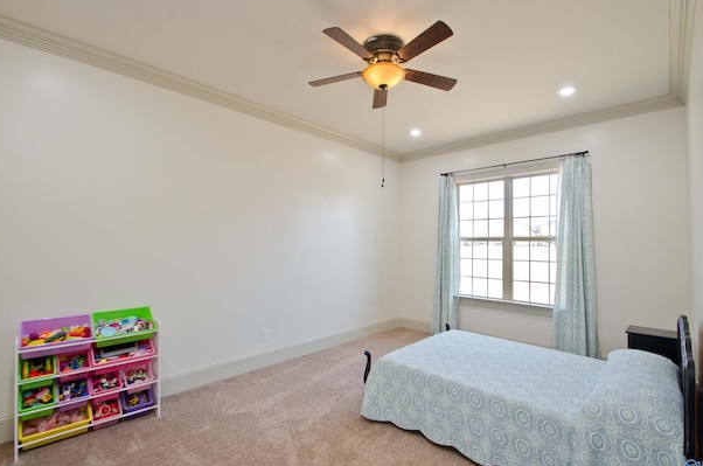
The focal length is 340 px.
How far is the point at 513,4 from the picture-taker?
6.68 ft

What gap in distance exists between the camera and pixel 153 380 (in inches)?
108

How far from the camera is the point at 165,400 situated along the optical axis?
116 inches

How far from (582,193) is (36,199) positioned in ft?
16.5

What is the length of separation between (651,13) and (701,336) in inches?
82.0

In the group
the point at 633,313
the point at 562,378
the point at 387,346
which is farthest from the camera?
the point at 387,346

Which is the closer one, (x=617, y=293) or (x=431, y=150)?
(x=617, y=293)

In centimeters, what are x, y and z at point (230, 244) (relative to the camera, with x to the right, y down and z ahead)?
(-123, 12, 349)

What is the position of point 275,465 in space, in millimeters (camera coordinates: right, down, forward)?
(-471, 1438, 2125)

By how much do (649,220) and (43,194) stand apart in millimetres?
5359

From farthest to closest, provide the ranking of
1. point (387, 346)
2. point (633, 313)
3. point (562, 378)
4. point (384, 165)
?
1. point (384, 165)
2. point (387, 346)
3. point (633, 313)
4. point (562, 378)

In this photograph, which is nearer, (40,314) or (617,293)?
(40,314)

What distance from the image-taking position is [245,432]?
8.13 feet

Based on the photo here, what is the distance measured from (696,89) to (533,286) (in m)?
2.67

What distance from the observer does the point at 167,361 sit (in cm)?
305

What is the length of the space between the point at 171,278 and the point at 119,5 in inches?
81.9

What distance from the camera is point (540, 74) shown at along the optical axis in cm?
287

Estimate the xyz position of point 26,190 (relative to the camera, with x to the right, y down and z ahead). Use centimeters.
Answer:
(-230, -30, 245)

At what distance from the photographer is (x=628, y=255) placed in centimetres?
350

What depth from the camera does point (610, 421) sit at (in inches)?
64.8

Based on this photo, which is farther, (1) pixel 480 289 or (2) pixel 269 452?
(1) pixel 480 289

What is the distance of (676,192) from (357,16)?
11.4ft

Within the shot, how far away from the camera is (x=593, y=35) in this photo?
7.63 feet
